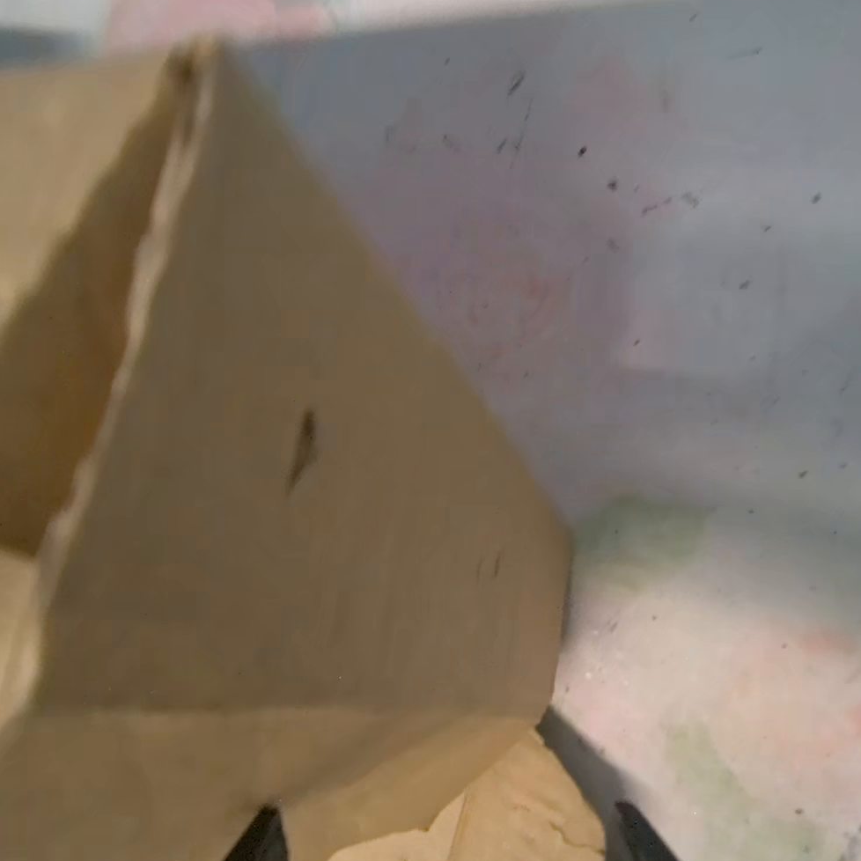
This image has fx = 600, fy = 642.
Question: how to center the jaws on the long brown cardboard paper box @ (x=37, y=293)? left or right, up or down, how much
Roughly is fine. Use a full sentence.
Answer: To center the long brown cardboard paper box @ (x=37, y=293) on the tool axis, the gripper moves 0.03 m left and 0.08 m up.

